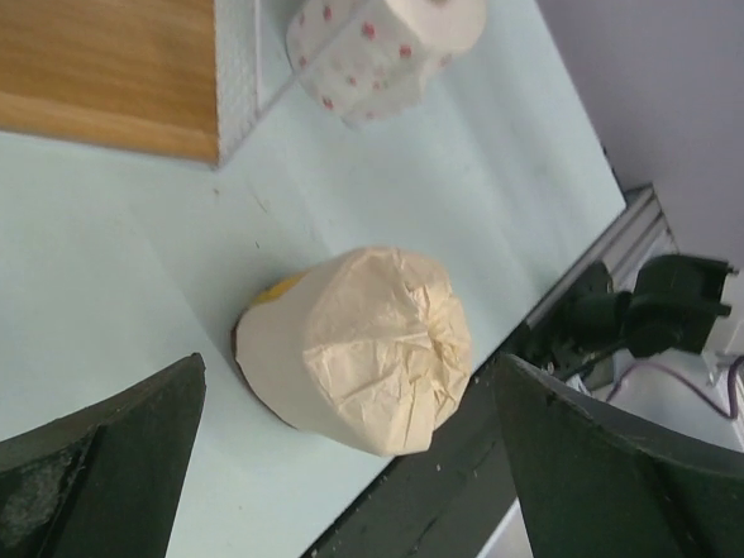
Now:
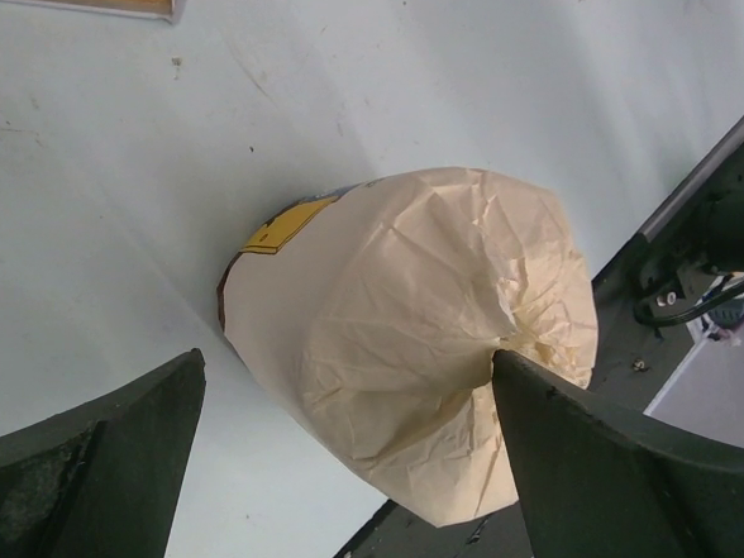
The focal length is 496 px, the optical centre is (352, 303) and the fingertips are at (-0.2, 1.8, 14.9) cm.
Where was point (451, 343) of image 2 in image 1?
[386, 331]
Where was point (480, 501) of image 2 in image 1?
[405, 438]
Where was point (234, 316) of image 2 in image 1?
[248, 340]
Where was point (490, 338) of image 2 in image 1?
[408, 333]
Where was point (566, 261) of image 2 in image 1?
[449, 296]
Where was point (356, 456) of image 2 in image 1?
[332, 394]
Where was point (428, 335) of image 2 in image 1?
[373, 326]
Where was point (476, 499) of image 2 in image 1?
[403, 435]
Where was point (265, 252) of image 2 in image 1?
[270, 300]
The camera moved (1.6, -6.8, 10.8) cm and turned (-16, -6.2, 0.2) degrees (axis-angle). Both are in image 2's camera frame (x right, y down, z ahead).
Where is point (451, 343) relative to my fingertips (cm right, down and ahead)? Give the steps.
In image 1: (386, 331)
Lens distortion: small
Without the rotation = (386, 331) rotated by (16, 6.2, -0.2) degrees = (442, 190)
Parallax in y = 190 - 343 = -153 px
Pixels from centre = 190 - 303 = -113 px
Depth = (focal length * move down - pixels from centre * move ahead) / parallax = (496 * (-6.8) - (-113) * 10.8) / (-153) = (-3372.8 - (-1220.4)) / (-153) = -2152.4 / (-153) = 14.1 cm
Right of the camera = (x - centre x) * depth / focal length = (451 - 352) * 14.1 / 496 = 2.8 cm
Down from the camera = (y - centre y) * depth / focal length = (343 - 303) * 14.1 / 496 = 1.1 cm
From the fingertips = (right, down, depth) - fingertips = (2.8, 1.1, 14.1) - (-0.2, 1.8, 14.9) = (3.0, -0.7, -0.8) cm
Between the fingers? maybe
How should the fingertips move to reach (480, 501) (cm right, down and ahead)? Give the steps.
In image 1: (405, 438)
Lens distortion: small
Without the rotation = (405, 438) rotated by (16, 6.2, -0.2) degrees = (458, 297)
Parallax in y = 297 - 501 = -204 px
Pixels from centre = 297 - 303 = -6 px
Depth = (focal length * move down - pixels from centre * move ahead) / parallax = (496 * (-6.8) - (-6) * 10.8) / (-204) = (-3372.8 - (-64.8)) / (-204) = -3308 / (-204) = 16.2 cm
Right of the camera = (x - centre x) * depth / focal length = (480 - 352) * 16.2 / 496 = 4.2 cm
Down from the camera = (y - centre y) * depth / focal length = (501 - 303) * 16.2 / 496 = 6.5 cm
From the fingertips = (right, down, depth) - fingertips = (4.2, 6.5, 16.2) - (-0.2, 1.8, 14.9) = (4.4, 4.7, 1.3) cm
Between the fingers? no
